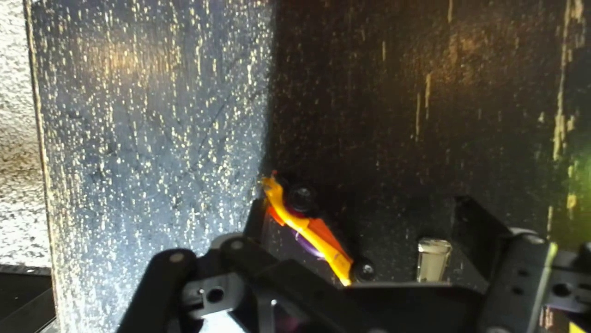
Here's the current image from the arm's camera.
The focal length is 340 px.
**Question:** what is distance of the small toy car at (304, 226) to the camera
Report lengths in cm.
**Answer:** It's roughly 17.4 cm from the lens.

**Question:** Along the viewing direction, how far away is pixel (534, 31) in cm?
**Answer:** It's about 17.1 cm away.

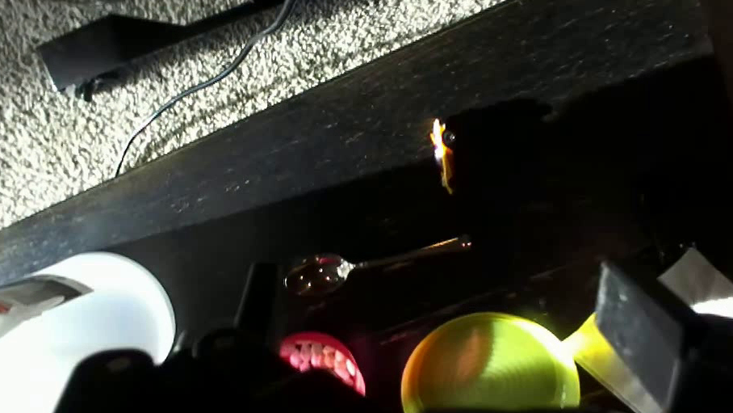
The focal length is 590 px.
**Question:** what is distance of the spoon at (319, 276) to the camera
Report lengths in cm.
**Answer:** It's roughly 64.4 cm from the lens.

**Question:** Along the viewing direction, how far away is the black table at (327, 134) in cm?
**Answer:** It's about 60.3 cm away.

